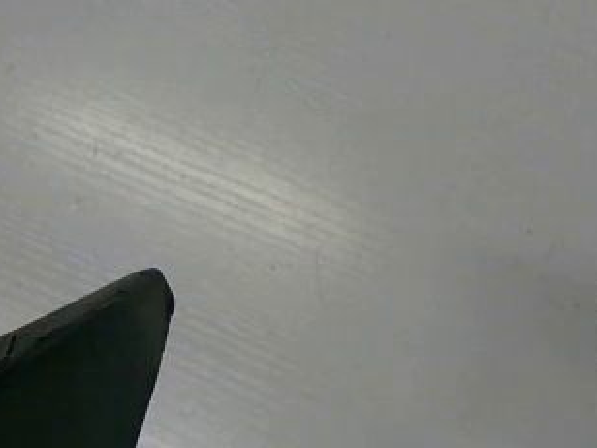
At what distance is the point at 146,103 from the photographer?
33.3 cm

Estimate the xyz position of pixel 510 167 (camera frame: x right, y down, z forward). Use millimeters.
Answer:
(85, -22, 296)

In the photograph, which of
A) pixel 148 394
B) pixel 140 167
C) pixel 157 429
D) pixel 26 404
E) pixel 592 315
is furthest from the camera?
pixel 140 167

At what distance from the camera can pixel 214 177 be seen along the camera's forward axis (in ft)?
1.052

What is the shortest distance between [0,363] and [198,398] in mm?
205

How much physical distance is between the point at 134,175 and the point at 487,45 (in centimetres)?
15.6

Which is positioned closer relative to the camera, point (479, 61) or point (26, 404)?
point (26, 404)

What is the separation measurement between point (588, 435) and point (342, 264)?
113 mm

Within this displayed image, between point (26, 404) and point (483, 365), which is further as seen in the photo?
point (483, 365)

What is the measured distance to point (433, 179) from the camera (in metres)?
0.301

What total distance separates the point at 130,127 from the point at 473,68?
0.146 m

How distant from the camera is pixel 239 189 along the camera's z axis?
31.7 cm

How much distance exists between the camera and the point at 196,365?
30.7 centimetres

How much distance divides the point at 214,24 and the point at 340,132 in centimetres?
7.5

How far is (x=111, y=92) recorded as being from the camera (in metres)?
0.338

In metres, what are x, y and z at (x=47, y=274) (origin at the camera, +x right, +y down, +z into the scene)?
(-0.101, 0.020, 0.327)

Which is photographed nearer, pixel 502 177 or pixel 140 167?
pixel 502 177

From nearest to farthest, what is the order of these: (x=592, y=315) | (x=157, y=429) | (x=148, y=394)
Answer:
(x=148, y=394) → (x=592, y=315) → (x=157, y=429)

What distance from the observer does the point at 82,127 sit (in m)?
0.337

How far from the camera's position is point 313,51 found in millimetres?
323

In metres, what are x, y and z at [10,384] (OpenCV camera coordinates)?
(-0.036, 0.020, 0.102)

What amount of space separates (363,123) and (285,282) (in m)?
0.072

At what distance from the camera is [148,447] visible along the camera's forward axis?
1.000 feet
